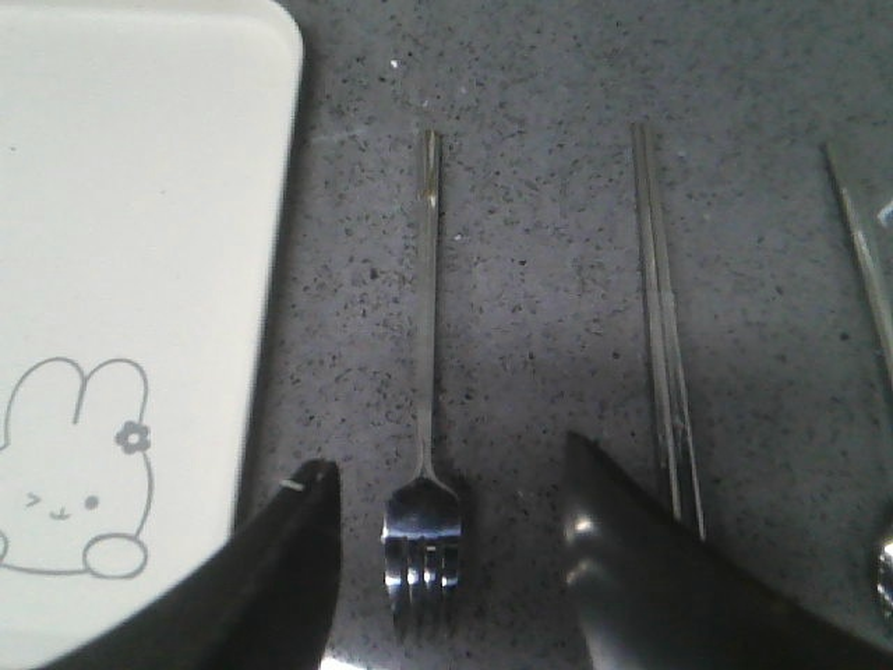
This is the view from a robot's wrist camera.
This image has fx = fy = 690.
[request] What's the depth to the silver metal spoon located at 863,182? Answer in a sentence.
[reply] Looking through the camera, the silver metal spoon located at 863,182 is about 271 millimetres away.
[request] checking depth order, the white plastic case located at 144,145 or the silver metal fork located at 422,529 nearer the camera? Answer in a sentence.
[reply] Depth-wise, of the white plastic case located at 144,145 and the silver metal fork located at 422,529, the nearer is the silver metal fork.
